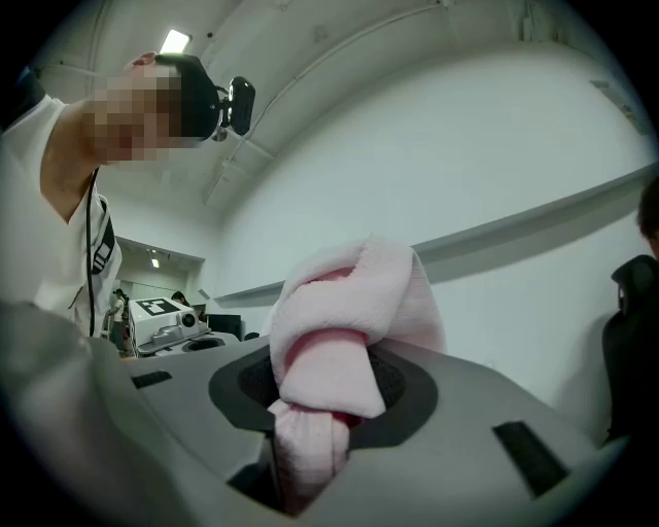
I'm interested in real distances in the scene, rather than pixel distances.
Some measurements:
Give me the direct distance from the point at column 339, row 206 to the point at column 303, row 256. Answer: 37.4 cm
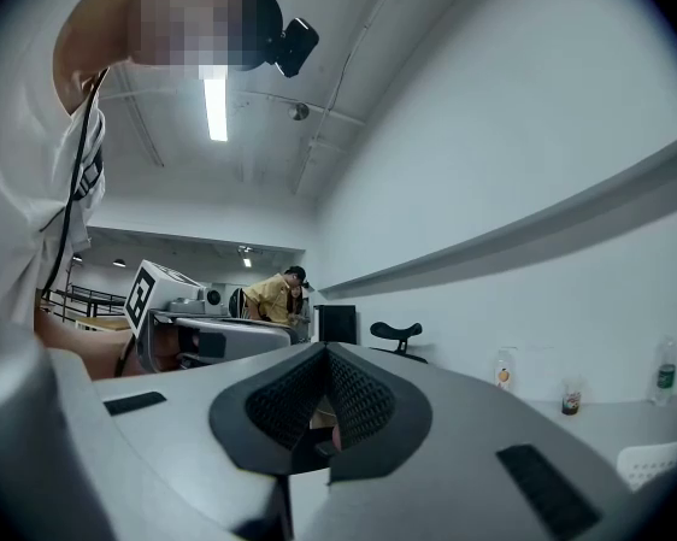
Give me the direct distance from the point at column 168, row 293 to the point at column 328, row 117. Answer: 212.0 cm
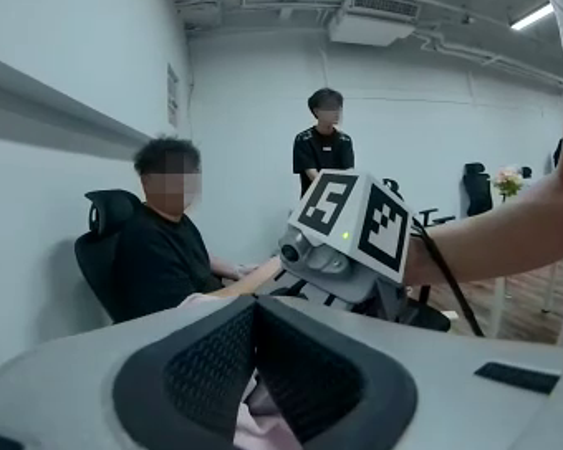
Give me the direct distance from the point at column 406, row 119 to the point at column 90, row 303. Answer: 364.5 cm
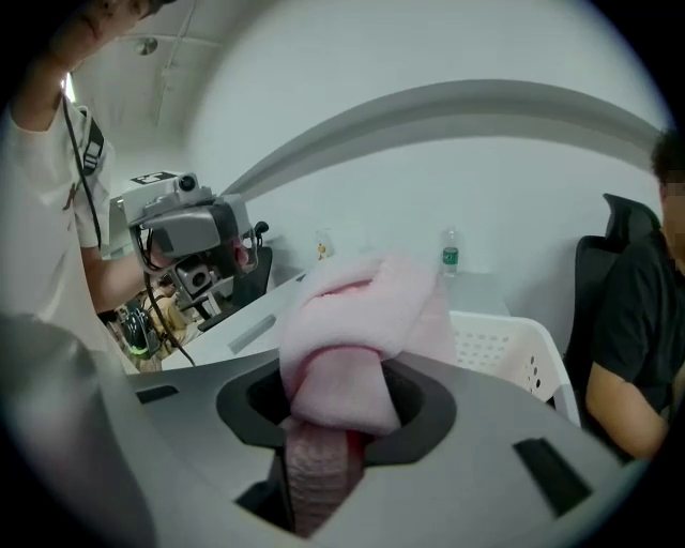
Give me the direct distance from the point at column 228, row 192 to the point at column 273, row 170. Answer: 65.1 cm
